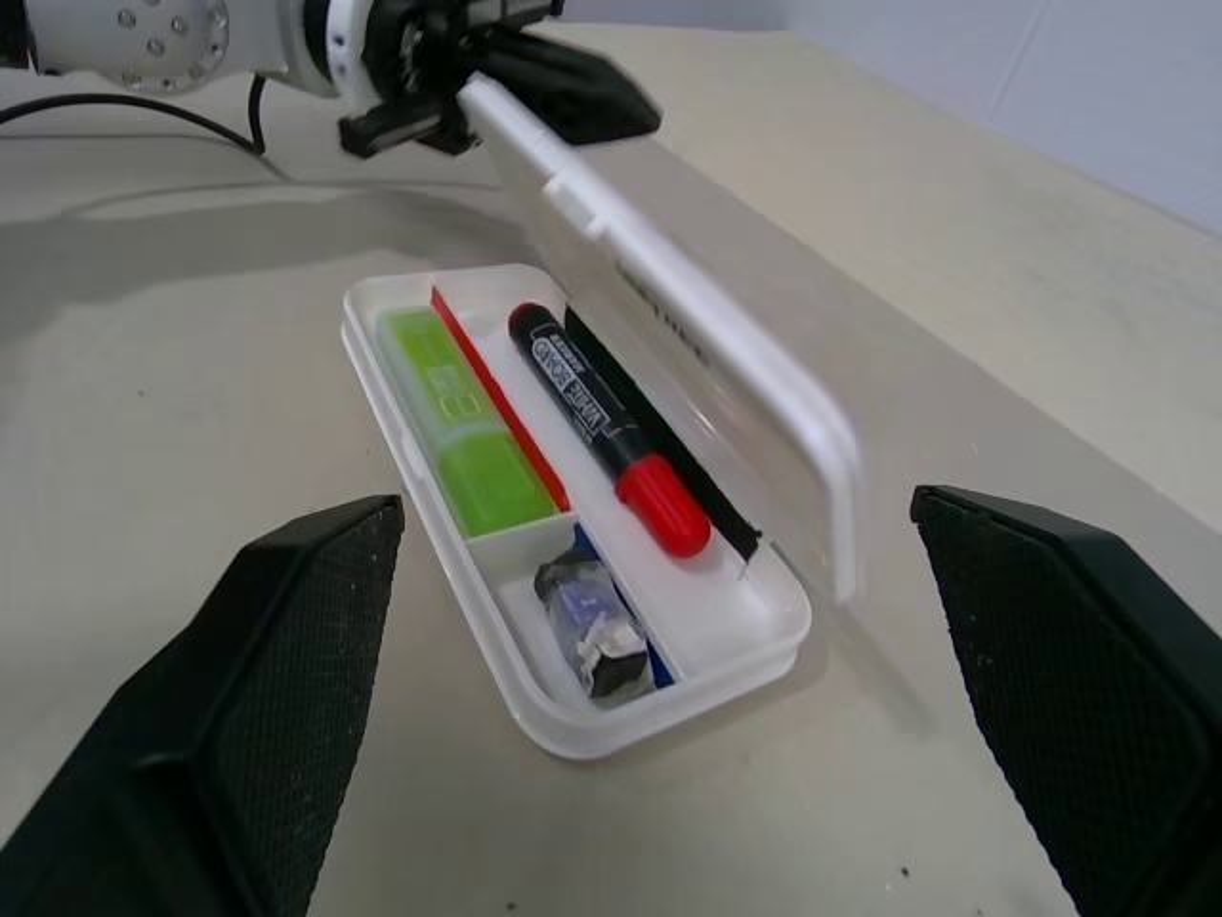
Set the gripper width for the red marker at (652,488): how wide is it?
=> 1.8 centimeters
